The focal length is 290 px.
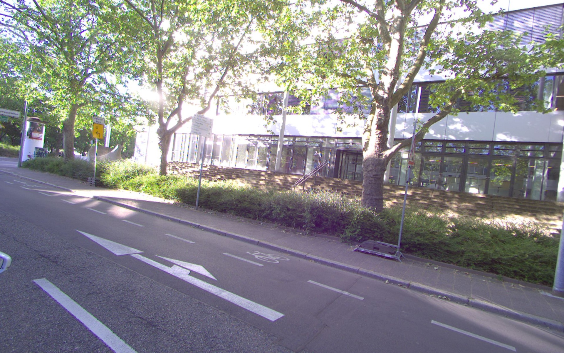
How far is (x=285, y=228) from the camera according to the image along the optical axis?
9347 millimetres

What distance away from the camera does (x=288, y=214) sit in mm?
9360

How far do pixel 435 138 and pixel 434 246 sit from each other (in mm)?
13758

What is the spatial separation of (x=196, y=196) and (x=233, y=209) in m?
2.08

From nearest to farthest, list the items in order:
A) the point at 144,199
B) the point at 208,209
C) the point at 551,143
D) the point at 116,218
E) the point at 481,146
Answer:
the point at 116,218, the point at 208,209, the point at 144,199, the point at 551,143, the point at 481,146

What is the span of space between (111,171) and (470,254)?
621 inches

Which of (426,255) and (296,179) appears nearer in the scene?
(426,255)

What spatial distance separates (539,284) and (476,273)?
1.10 meters

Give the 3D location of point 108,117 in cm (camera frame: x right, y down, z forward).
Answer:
(-1538, -567, 2551)

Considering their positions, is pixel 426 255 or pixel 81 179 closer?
pixel 426 255

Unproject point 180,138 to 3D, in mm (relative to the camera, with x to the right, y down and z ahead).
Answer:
(-11936, -5125, 33549)

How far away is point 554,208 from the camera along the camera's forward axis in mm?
12308

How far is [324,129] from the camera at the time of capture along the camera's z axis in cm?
2293

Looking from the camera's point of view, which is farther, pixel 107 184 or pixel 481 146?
pixel 481 146

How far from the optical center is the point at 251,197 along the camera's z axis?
10.8m

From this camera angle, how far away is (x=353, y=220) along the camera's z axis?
825 cm

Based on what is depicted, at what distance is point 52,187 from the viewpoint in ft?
46.3

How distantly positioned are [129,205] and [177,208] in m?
1.67

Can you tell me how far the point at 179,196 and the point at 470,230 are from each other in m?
10.5

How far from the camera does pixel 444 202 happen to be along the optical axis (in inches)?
536

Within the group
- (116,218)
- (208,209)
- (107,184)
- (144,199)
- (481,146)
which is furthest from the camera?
(481,146)

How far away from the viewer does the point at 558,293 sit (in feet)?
18.8

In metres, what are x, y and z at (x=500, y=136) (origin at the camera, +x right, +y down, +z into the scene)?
(12.76, -2.69, 16.99)
